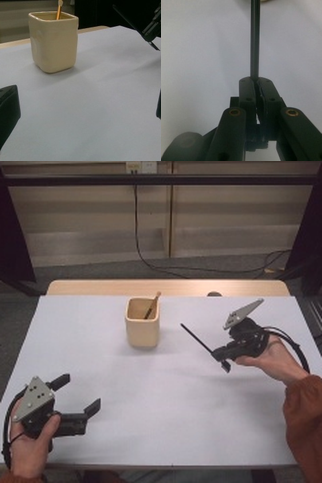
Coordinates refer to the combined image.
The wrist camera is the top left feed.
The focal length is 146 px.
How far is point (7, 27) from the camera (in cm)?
140.1
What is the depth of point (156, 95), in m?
0.28
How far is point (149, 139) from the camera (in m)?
0.20
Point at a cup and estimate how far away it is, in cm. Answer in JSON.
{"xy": [53, 41], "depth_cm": 27.0}
